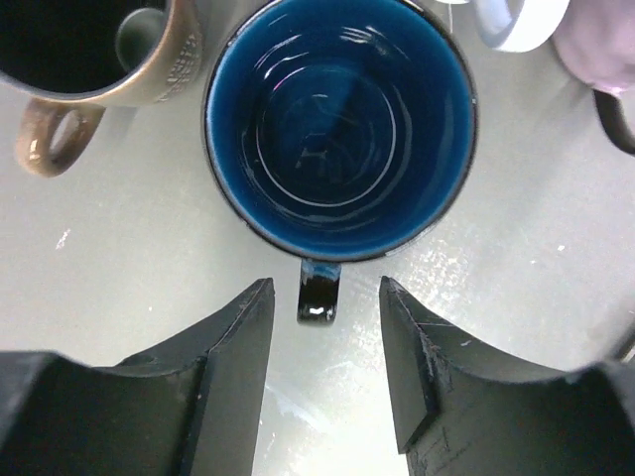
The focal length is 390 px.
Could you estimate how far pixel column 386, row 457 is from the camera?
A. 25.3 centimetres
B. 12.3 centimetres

A. 25.3 centimetres

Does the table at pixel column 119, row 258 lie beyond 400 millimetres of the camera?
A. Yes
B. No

B. No

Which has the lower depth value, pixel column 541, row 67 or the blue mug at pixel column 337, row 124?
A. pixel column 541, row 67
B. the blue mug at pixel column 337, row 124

B. the blue mug at pixel column 337, row 124

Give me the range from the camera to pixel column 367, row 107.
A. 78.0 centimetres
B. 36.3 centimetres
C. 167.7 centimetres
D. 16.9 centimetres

D. 16.9 centimetres

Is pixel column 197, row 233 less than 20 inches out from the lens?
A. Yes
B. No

A. Yes

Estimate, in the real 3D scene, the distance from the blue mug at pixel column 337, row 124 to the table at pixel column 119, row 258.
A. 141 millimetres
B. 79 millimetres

A. 141 millimetres

